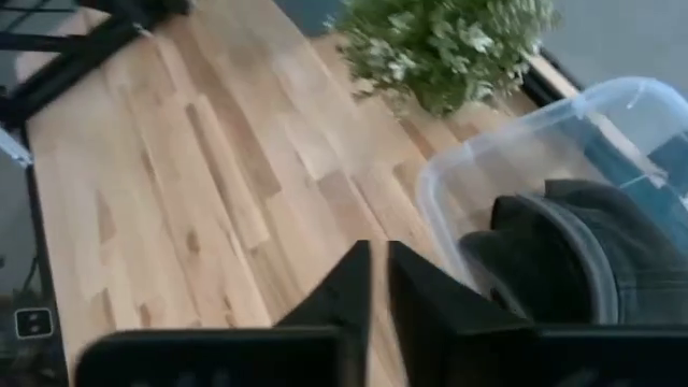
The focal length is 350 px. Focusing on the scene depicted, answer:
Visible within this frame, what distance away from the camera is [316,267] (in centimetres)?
45.1

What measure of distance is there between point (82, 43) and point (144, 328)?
0.535 meters

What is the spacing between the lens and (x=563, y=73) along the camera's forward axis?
1.326 feet

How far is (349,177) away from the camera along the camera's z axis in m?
0.470

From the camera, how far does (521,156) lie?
402 mm

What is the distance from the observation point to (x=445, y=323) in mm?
64

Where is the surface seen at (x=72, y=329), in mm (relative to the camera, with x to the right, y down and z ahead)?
(-414, 202, 514)

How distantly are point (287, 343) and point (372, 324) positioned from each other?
409mm

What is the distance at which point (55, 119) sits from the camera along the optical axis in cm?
66.6

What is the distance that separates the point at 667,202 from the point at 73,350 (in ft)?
2.488

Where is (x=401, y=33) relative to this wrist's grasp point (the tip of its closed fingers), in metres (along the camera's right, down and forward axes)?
(0.029, -0.140, 0.155)

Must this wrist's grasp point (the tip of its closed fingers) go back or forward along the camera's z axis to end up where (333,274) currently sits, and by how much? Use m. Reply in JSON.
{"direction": "back", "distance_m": 0.029}

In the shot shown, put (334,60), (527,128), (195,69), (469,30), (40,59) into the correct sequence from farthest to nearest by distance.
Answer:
(40,59), (195,69), (334,60), (527,128), (469,30)

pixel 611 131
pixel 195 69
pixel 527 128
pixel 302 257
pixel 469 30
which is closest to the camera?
pixel 469 30

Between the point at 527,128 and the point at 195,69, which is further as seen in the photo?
the point at 195,69

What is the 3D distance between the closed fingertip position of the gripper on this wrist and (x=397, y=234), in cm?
33.1

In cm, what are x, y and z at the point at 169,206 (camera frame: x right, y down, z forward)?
(-27.6, 2.0, 52.9)

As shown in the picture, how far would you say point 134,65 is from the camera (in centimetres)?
64.3

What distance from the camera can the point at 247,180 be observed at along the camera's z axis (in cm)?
51.0

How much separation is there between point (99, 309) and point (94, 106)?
0.374 metres

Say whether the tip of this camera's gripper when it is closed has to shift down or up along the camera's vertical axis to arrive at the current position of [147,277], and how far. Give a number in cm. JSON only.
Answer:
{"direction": "down", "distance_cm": 10.5}

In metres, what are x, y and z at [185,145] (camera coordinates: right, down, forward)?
(-0.262, -0.077, 0.553)

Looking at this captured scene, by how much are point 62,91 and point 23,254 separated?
1.045ft

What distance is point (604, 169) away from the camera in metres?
0.360

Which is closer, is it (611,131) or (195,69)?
(611,131)

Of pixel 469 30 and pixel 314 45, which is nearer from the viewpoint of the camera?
pixel 469 30

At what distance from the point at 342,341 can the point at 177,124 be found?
61.3cm
